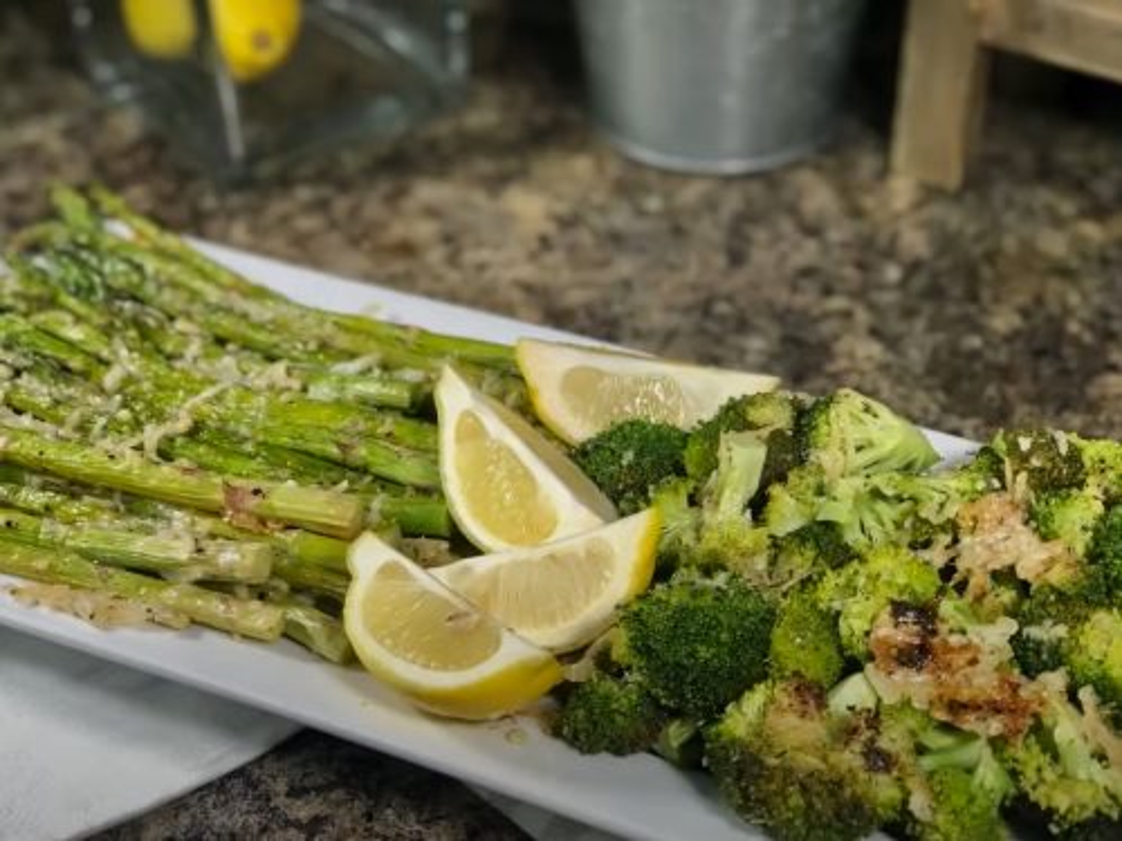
(1) Determine the physical width of the charred broccoli floret at x=696, y=642. (in inches)
Solution: ~1.5 inches
(2) Tell me the distance from the viewpoint to the asparagus stalk at x=295, y=310. (in inches)
Solution: ~30.1 inches
(3) How long is the lemon slice at x=622, y=389 please, in inches?
Solution: ~2.7 inches
